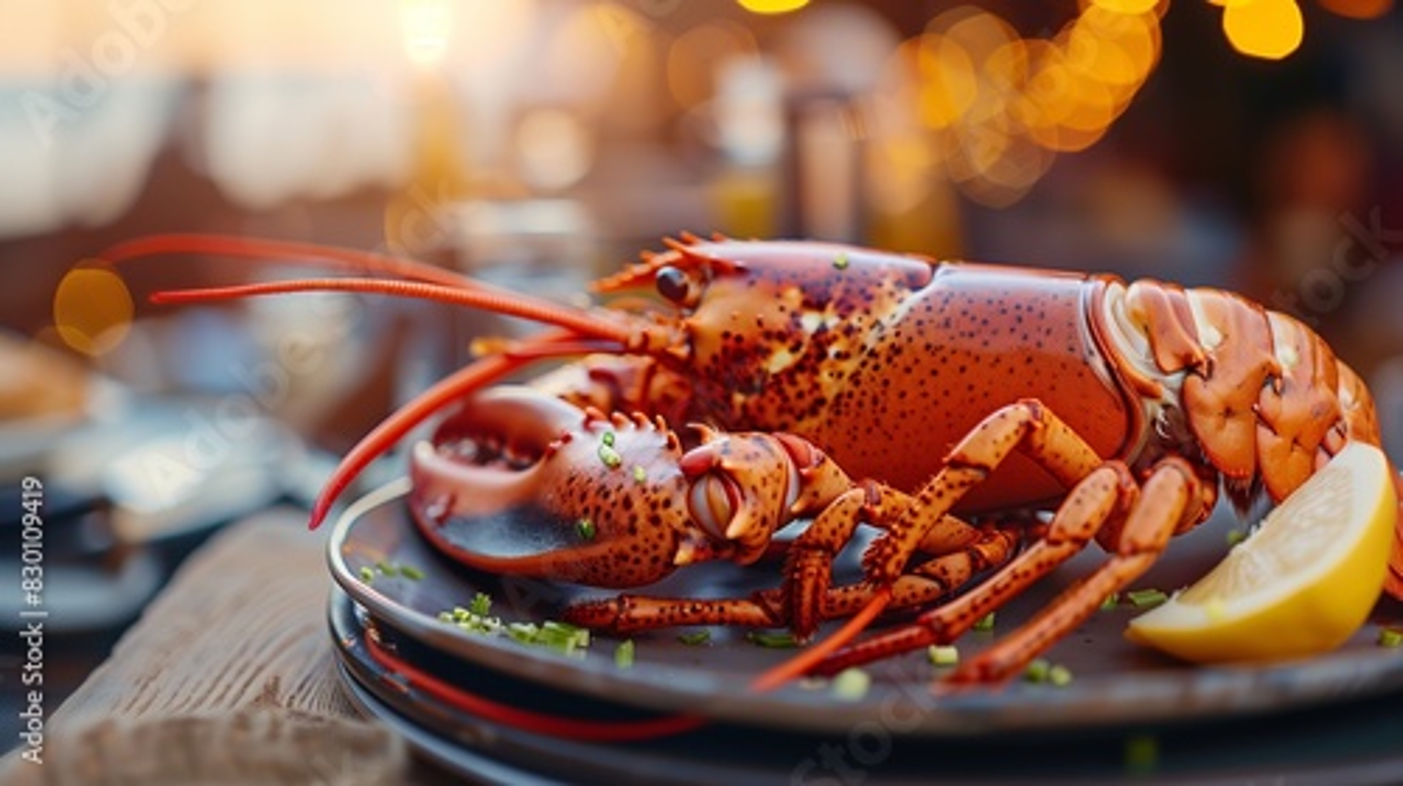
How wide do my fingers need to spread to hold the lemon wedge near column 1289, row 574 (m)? Best guess: 0.031m.
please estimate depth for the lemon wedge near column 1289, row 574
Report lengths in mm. Looks like 455mm.
